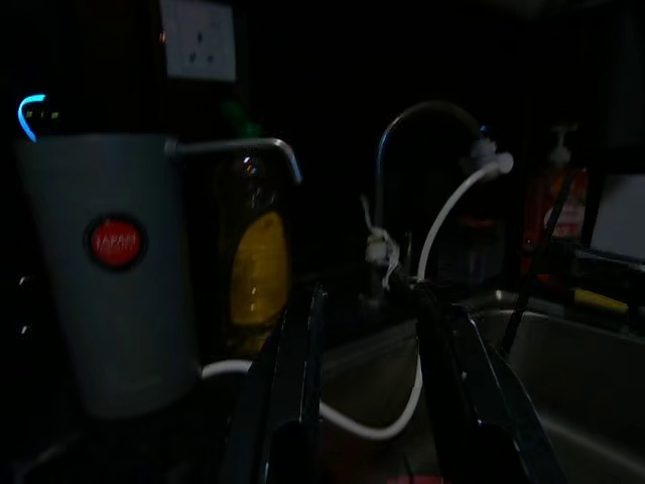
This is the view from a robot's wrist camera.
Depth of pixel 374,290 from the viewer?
60.7cm
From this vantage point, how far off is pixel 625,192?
78.9cm
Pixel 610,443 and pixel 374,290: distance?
40.4cm
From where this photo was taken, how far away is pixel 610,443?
58.9cm
